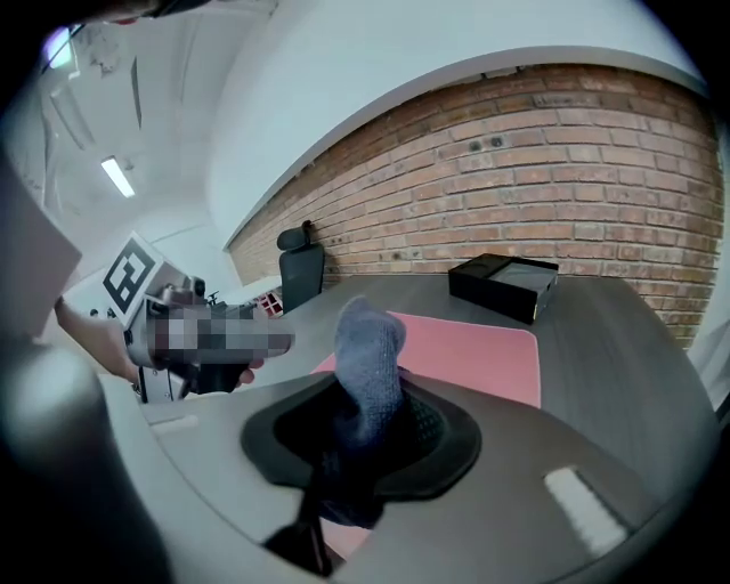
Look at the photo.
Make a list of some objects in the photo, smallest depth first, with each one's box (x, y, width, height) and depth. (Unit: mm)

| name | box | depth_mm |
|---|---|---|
| pink mat | [391, 313, 150, 94] | 243 |
| black box | [448, 254, 110, 70] | 297 |
| black office chair | [277, 221, 48, 93] | 1063 |

